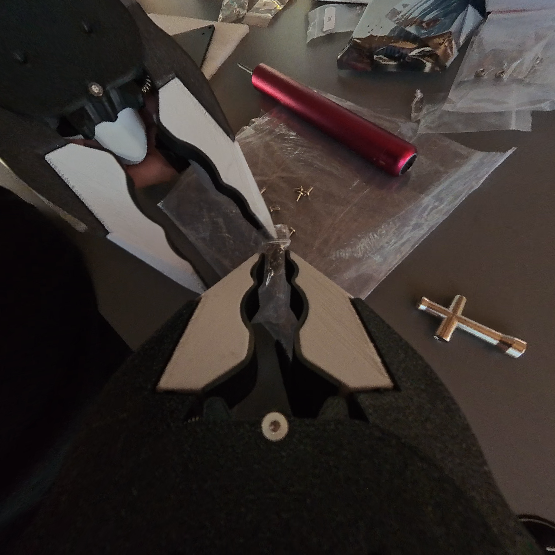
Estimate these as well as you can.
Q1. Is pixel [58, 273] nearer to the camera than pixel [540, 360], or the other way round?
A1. pixel [540, 360]

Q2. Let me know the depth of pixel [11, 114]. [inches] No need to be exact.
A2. 4 inches

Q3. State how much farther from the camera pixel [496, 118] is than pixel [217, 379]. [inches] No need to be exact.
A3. 3 inches

